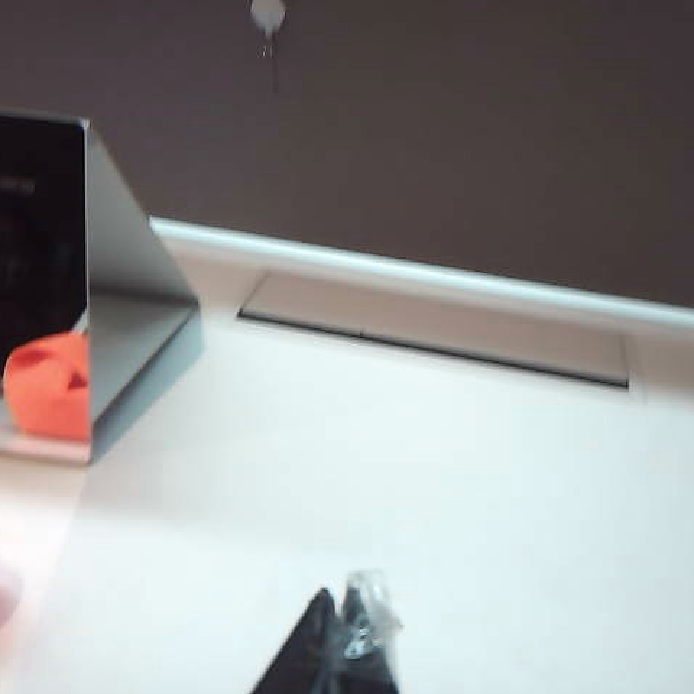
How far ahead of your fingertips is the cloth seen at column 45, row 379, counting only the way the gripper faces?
about 293 mm
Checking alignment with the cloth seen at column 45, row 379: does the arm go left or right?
left
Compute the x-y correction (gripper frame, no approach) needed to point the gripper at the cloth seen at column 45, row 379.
left by 233 mm; down by 166 mm
